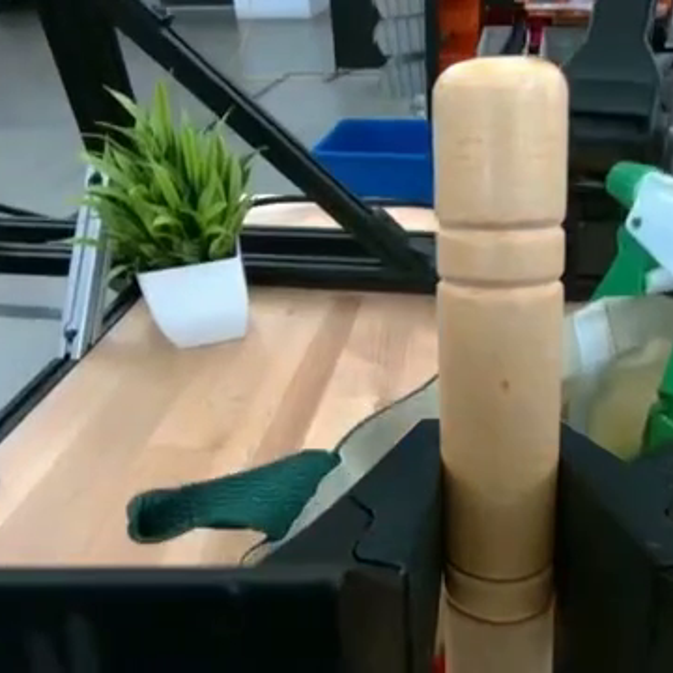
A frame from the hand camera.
1. To get the wooden handle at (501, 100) sliding away from the potted plant, which side of it do I hit, left or right, camera view?
Left
2. If the wooden handle were shoved straight away from the potted plant, which way would it slide in the camera's view, right or left?
Right
3. If a ripple spread out evenly in all directions from the camera, which object would it pass first, the potted plant or the wooden handle?
The wooden handle
4. Would the potted plant need a longer hook than the wooden handle to pull it in to the camera?
Yes
